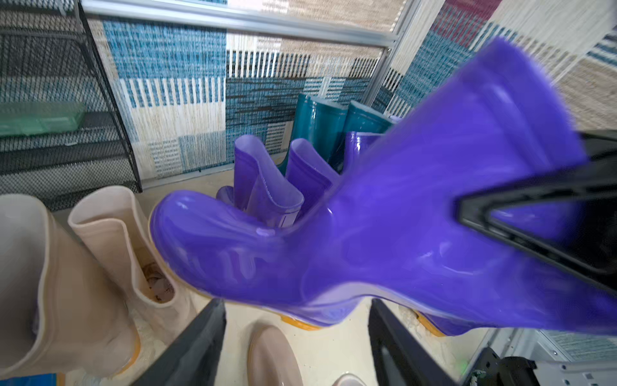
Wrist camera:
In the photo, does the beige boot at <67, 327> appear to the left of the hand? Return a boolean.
True
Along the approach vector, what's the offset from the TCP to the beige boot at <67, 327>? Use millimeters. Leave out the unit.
58
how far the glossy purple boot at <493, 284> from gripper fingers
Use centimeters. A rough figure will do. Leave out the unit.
13
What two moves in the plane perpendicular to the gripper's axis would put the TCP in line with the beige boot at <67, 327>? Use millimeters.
208 to the left, 106 down
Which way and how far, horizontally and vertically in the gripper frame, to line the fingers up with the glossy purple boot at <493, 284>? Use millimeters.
122 to the right, 24 down
